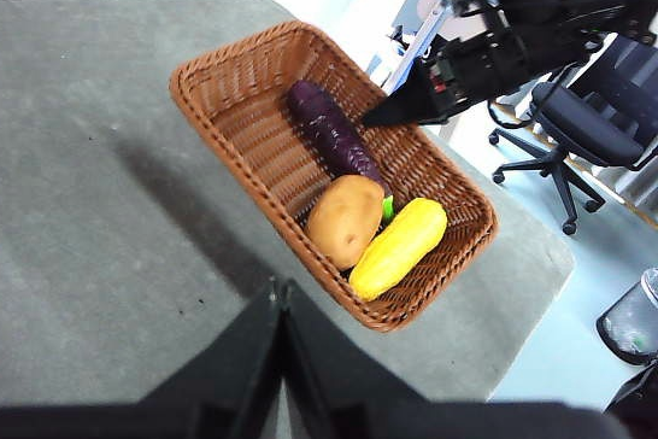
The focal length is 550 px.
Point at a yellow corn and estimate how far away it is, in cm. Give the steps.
Position in the image: (399, 246)
Endpoints: (381, 231), (415, 265)
Size in the image = √((415 − 381)² + (265 − 231)²) = 48 px
Physical size ≈ 4.5 cm
Distance = focal length × physical size / size in the image = 550 × 4.5 / 48 = 51.6 cm
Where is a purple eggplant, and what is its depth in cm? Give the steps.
Position in the image: (332, 132)
Endpoints: (326, 161), (358, 137)
Size in the image = √((358 − 326)² + (161 − 137)²) = 40 px
Physical size ≈ 4.3 cm
Distance = focal length × physical size / size in the image = 550 × 4.3 / 40 = 59.1 cm
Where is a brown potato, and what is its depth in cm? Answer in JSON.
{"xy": [345, 220], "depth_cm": 50.2}
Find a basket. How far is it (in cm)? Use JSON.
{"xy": [238, 101], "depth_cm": 58.3}
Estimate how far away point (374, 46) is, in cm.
173.2
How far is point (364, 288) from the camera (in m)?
0.484
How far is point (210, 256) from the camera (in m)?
0.565
